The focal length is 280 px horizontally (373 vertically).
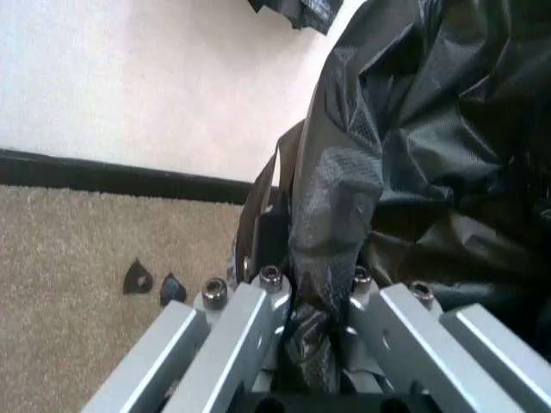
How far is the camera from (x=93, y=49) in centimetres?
35.4

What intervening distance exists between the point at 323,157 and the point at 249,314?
0.043 meters

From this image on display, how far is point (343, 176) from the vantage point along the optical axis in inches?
3.45

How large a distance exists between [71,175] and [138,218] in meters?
0.113

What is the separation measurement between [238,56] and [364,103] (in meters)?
0.399

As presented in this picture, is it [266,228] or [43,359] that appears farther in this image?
[43,359]

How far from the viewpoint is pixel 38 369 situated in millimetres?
336

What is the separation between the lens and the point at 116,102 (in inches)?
16.14

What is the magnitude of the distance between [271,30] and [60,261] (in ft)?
1.363

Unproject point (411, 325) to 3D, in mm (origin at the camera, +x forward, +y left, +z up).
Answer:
(68, -33, -21)

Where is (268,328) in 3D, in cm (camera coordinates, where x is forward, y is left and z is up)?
(8.4, 0.2, -2.7)

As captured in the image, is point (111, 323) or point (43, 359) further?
point (111, 323)

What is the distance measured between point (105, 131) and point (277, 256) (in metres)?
0.434

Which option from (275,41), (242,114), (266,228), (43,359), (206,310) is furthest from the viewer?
(242,114)

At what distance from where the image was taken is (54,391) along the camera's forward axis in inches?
13.16

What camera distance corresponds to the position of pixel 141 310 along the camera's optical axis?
436 mm

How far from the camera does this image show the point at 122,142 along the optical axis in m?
0.456

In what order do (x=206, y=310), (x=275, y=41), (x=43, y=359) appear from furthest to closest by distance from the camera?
(x=275, y=41) > (x=43, y=359) > (x=206, y=310)

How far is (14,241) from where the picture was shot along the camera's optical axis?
383 mm

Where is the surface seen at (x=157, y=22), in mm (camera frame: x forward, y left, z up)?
(366, 158, 186)

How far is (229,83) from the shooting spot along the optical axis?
0.470 meters

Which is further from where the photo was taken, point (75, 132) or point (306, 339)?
point (75, 132)

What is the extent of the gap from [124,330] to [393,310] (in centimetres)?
43.7
